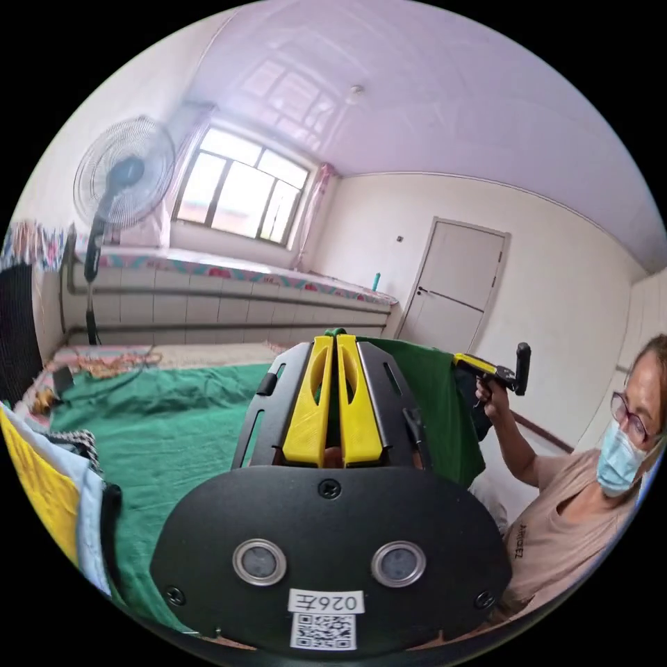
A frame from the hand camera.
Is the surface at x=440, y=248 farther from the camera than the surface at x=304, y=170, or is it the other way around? the surface at x=304, y=170
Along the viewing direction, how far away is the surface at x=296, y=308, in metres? 1.87 meters
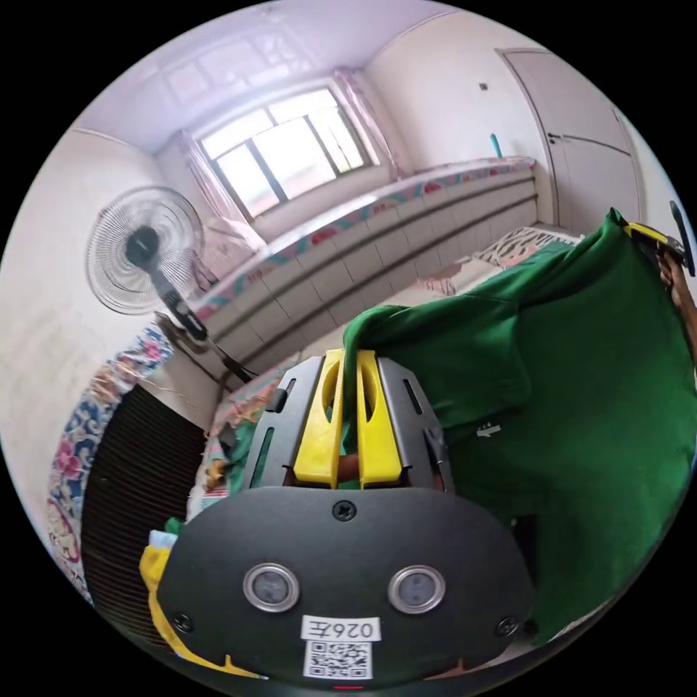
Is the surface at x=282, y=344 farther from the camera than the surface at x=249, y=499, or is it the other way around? the surface at x=282, y=344
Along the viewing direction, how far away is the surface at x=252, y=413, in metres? 0.80 meters
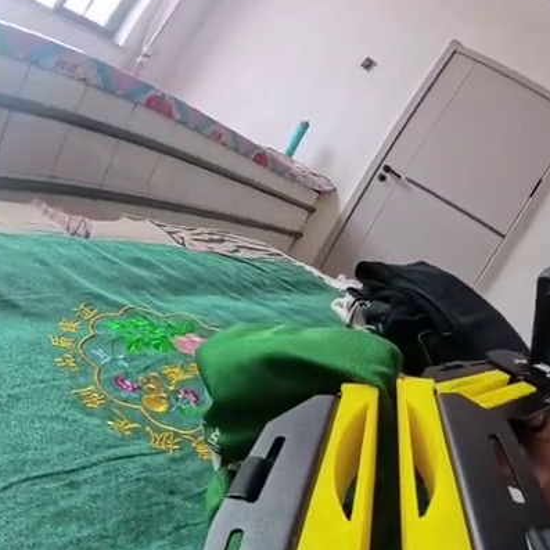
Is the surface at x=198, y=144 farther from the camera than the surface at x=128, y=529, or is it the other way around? the surface at x=198, y=144
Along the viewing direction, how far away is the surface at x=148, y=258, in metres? 0.85 meters
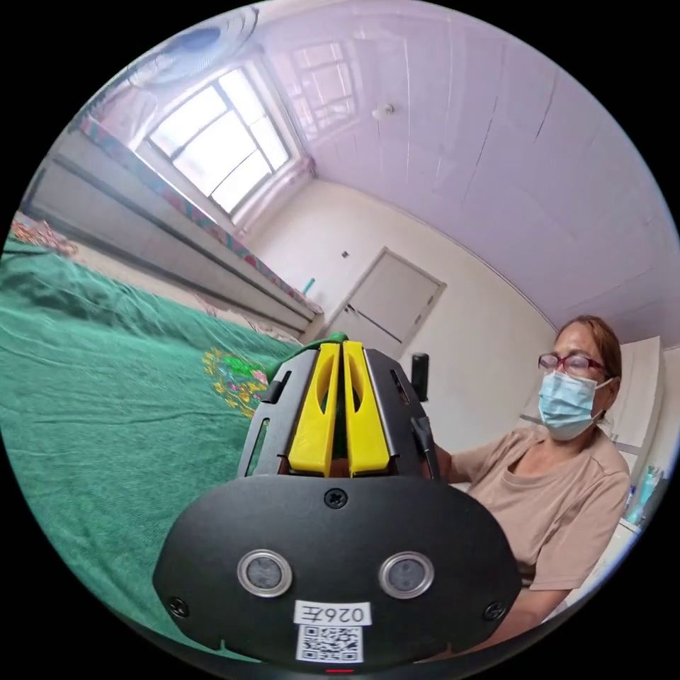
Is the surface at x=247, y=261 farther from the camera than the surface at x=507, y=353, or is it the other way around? the surface at x=507, y=353
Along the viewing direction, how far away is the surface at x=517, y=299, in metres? 2.75 meters
